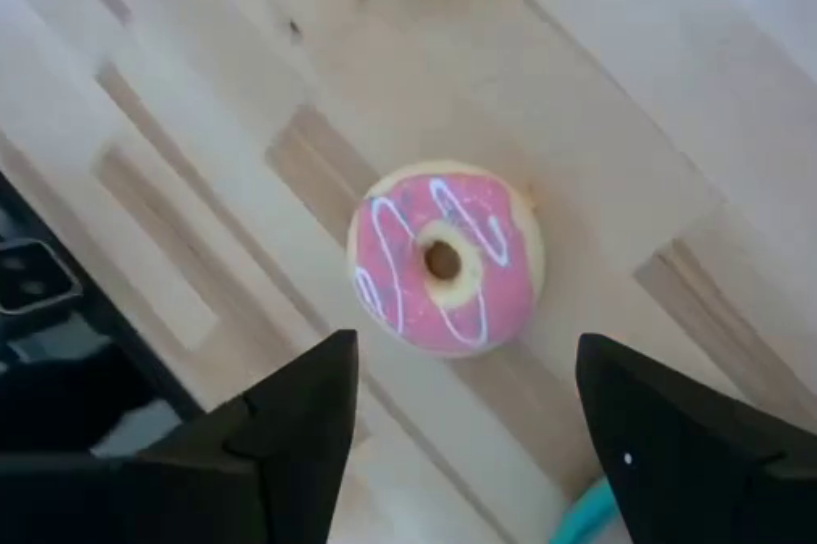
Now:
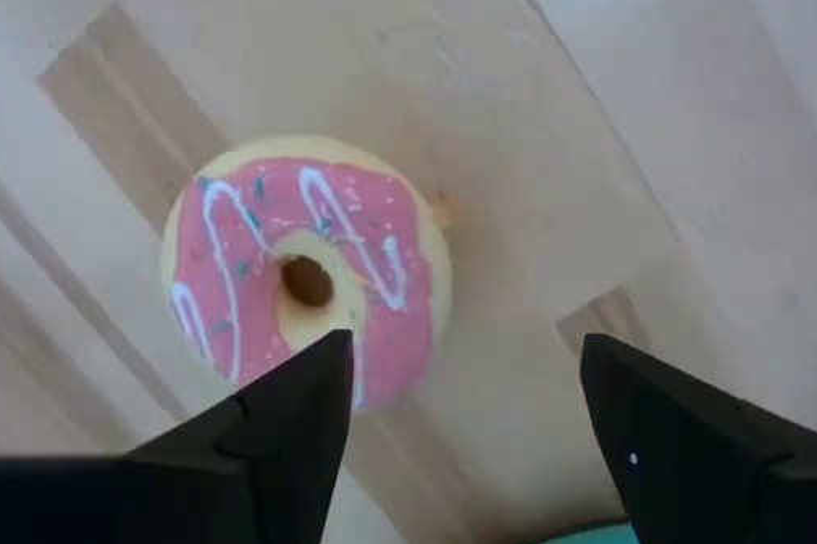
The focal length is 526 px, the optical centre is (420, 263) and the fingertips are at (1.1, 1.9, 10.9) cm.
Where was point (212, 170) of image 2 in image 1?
[374, 191]
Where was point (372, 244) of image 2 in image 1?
[481, 223]
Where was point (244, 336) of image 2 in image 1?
[404, 299]
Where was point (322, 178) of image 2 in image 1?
[444, 184]
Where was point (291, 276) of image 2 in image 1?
[430, 260]
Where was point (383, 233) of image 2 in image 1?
[487, 214]
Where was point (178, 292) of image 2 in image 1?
[359, 274]
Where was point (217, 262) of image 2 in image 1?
[383, 249]
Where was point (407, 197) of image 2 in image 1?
[501, 189]
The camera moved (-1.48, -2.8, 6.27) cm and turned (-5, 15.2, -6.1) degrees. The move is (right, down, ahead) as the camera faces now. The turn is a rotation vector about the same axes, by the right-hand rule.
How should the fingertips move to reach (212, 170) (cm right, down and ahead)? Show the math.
In image 1: (374, 191)
Lens distortion: small
Without the rotation = (374, 191) rotated by (5, -15.2, 6.1) degrees = (236, 125)
Parallax in y = 125 − 170 = -45 px
Pixels from centre = 125 − 263 = -138 px
Depth = (focal length × move down − pixels from centre × move ahead) ÷ parallax = (526 × (-2.8) − (-138) × 6.27) ÷ (-45) = (-1472.8 − (-865.26)) ÷ (-45) = -607.54 ÷ (-45) = 13.5 cm
Right of the camera = (x − centre x) × depth ÷ focal length = (212 − 420) × 13.5 ÷ 526 = -5.3 cm
Down from the camera = (y − centre y) × depth ÷ focal length = (170 − 263) × 13.5 ÷ 526 = -2.4 cm
Offset = (right, down, depth) − fingertips = (-5.3, -2.4, 13.5) − (1.1, 1.9, 10.9) = (-6.4, -4.3, 2.6) cm
Would the fingertips close on that exact spot? no
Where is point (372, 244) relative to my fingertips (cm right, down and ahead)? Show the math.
In image 1: (481, 223)
Lens distortion: small
Without the rotation = (481, 223) rotated by (5, -15.2, 6.1) degrees = (347, 175)
Parallax in y = 175 − 244 = -69 px
Pixels from centre = 175 − 263 = -88 px
Depth = (focal length × move down − pixels from centre × move ahead) ÷ parallax = (526 × (-2.8) − (-88) × 6.27) ÷ (-69) = (-1472.8 − (-551.76)) ÷ (-69) = -921.04 ÷ (-69) = 13.3 cm
Right of the camera = (x − centre x) × depth ÷ focal length = (372 − 420) × 13.3 ÷ 526 = -1.2 cm
Down from the camera = (y − centre y) × depth ÷ focal length = (244 − 263) × 13.3 ÷ 526 = -0.5 cm
Offset = (right, down, depth) − fingertips = (-1.2, -0.5, 13.3) − (1.1, 1.9, 10.9) = (-2.3, -2.4, 2.4) cm
Would the fingertips close on that exact spot? no
